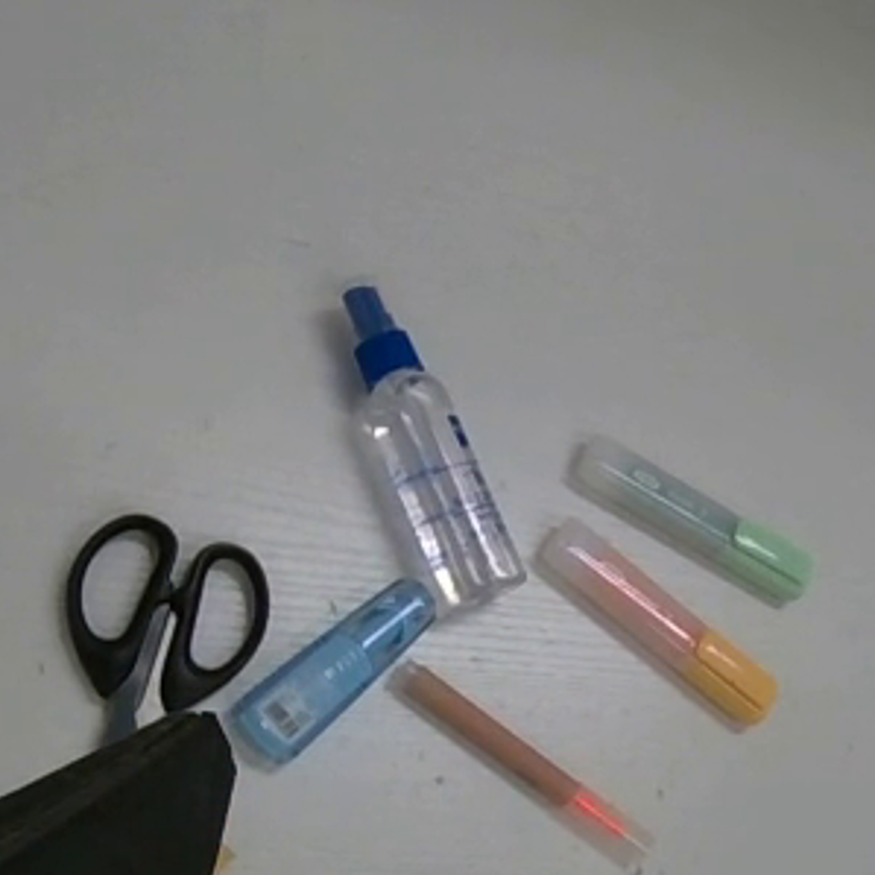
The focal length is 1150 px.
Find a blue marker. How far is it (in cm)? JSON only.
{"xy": [329, 674], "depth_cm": 39.1}
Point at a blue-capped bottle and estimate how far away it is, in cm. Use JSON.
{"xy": [440, 504], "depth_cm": 41.9}
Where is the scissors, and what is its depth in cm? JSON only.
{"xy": [121, 665], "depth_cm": 36.7}
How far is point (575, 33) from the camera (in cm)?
54.3
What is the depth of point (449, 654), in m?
0.43
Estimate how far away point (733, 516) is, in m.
0.50
